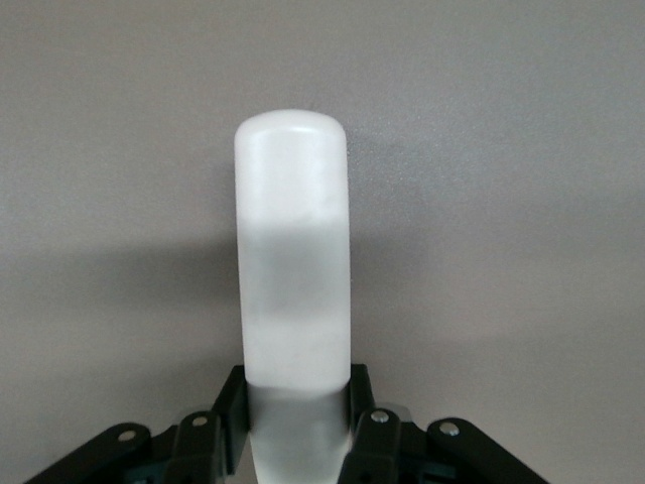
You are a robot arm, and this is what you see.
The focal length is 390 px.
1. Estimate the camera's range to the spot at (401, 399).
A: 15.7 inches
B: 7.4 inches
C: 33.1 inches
B
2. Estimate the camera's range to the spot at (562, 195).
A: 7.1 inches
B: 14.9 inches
A
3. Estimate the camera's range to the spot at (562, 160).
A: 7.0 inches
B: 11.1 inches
A
